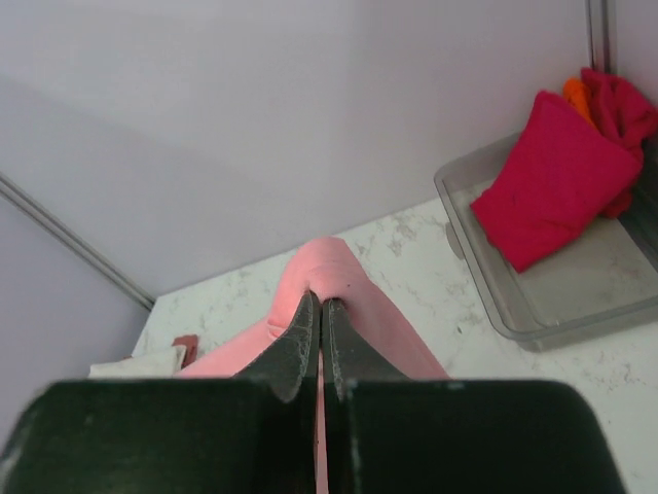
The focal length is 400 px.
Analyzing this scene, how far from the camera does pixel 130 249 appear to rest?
1.051 meters

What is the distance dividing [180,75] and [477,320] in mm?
666

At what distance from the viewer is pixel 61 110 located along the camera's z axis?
78.4 centimetres

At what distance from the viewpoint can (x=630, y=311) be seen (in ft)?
1.719

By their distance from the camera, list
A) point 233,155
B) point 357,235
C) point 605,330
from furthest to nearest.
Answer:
point 357,235
point 233,155
point 605,330

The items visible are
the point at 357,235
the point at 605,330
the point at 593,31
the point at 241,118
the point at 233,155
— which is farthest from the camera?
the point at 357,235

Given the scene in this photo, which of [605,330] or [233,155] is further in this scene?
[233,155]

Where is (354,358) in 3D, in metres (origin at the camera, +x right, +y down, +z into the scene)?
(0.006, 0.024, 0.087)

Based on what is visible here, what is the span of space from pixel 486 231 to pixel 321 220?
378 mm

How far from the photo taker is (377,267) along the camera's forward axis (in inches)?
32.34

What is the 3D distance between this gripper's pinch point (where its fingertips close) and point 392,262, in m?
0.673

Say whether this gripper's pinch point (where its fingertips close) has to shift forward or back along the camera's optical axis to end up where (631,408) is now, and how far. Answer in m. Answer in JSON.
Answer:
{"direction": "forward", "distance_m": 0.311}

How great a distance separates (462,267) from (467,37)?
38.4 centimetres

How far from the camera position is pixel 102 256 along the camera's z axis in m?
1.075

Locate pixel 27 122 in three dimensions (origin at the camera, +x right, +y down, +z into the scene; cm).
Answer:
(-60.9, -25.4, 80.7)

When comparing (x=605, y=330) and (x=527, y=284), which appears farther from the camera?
(x=527, y=284)

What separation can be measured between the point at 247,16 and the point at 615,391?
74.7 centimetres

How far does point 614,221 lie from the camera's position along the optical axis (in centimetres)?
63.1

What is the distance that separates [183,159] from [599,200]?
29.89 inches

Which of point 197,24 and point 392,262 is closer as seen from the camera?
point 197,24

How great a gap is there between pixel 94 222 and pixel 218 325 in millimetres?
408

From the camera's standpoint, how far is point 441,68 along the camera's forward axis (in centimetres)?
68.8

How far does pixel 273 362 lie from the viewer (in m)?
0.085

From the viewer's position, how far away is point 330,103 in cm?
74.4

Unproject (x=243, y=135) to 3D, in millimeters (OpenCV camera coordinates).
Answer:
(-167, -225, 801)

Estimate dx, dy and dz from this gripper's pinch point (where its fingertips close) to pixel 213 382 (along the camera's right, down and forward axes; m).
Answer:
(-0.008, -0.009, -0.115)

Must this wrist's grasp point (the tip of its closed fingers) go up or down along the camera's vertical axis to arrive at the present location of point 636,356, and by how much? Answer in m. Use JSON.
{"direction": "down", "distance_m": 0.114}
